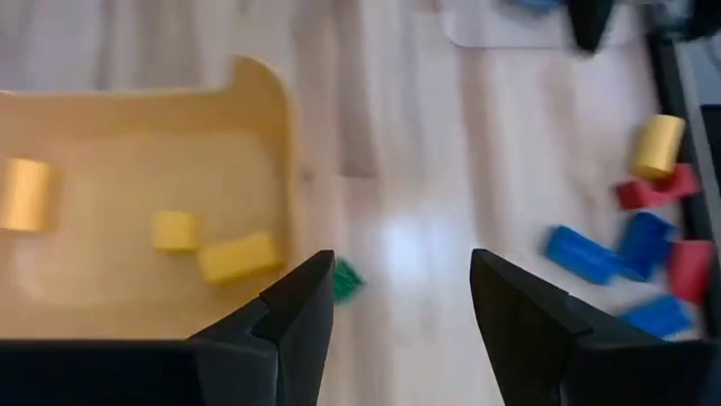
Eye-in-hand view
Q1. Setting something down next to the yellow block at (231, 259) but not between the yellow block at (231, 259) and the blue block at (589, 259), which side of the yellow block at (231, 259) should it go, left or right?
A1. left

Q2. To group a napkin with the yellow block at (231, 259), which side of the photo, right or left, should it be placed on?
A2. left

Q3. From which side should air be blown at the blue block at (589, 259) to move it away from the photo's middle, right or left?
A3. left

